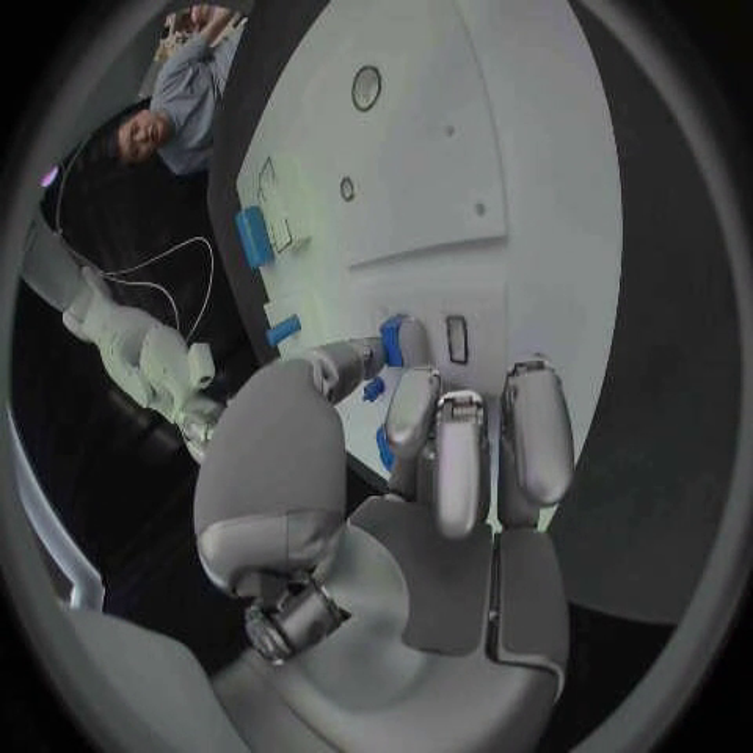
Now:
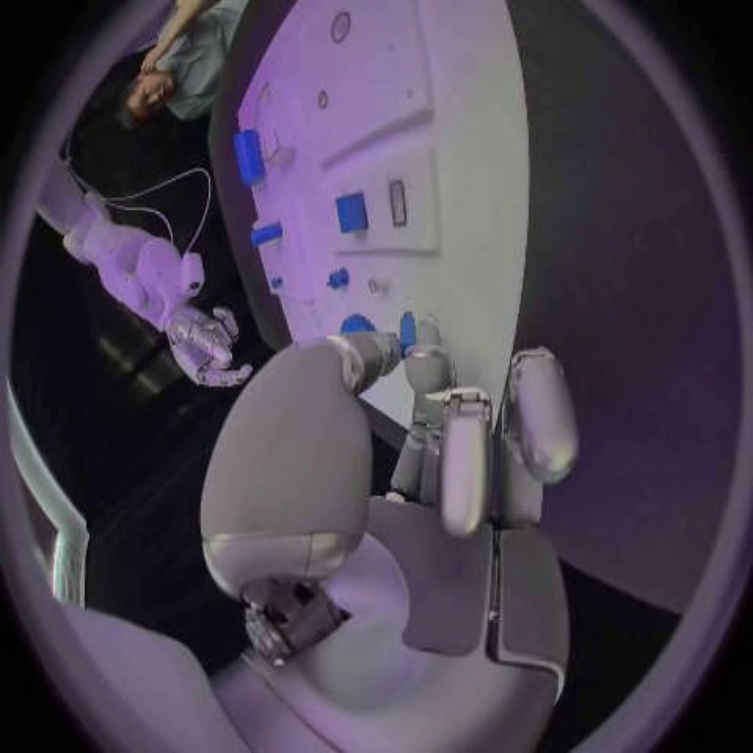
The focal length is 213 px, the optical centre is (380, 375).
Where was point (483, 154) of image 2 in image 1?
[564, 299]
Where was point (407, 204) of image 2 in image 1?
[469, 344]
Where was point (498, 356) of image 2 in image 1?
[551, 480]
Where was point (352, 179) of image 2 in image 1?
[393, 296]
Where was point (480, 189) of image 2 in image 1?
[556, 337]
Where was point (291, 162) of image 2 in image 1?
[306, 253]
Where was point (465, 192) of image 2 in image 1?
[538, 338]
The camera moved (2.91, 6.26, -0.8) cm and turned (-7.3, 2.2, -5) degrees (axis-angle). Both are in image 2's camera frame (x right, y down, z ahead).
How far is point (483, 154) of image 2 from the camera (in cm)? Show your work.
In image 1: (564, 299)
Lens distortion: too large to triangulate
Depth ~ 7.9 cm
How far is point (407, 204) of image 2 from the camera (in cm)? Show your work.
In image 1: (469, 344)
Lens distortion: too large to triangulate
Depth ~ 11.7 cm
